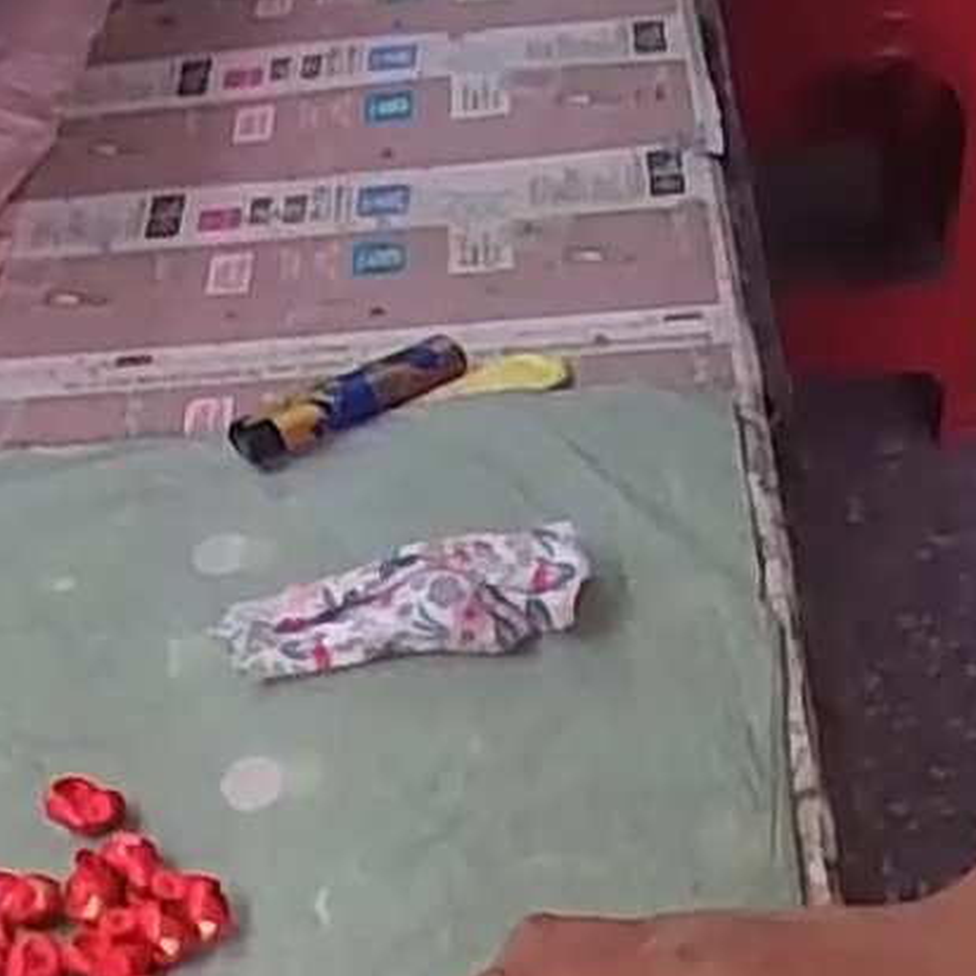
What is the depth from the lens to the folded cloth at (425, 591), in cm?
45.1
